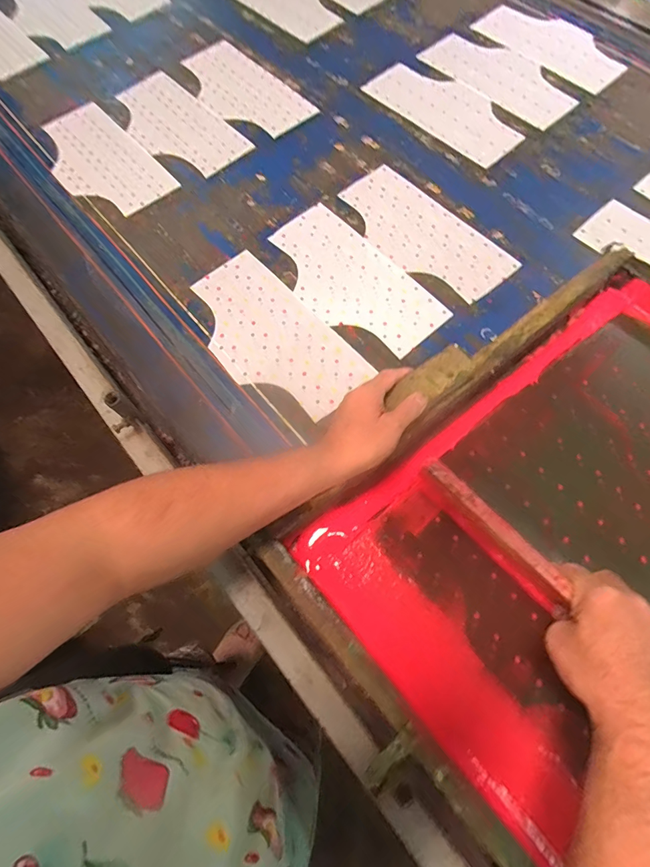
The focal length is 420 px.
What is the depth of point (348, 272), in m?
0.65
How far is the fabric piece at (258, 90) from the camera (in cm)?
83.9
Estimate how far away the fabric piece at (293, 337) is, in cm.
62.1
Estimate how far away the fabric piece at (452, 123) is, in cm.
80.1
